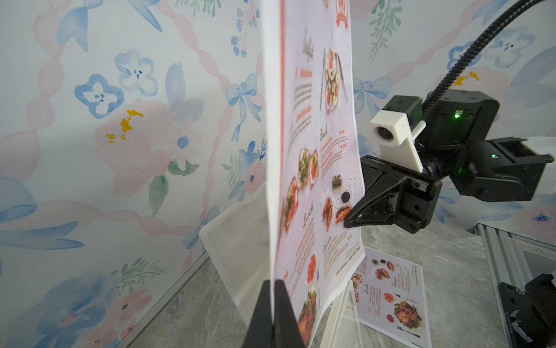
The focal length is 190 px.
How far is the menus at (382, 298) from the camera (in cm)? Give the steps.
Actual span ≈ 18.3 cm
Opposite edges: (356, 302), (425, 294)
Apparent span = √((425 - 356)² + (302 - 294)²) = 69 px
Depth = focal length × actual span / apparent span = 190 × 18.3 / 69 = 50.4 cm
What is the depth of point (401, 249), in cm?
59.9
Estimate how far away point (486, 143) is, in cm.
25.3
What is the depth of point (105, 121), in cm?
33.2
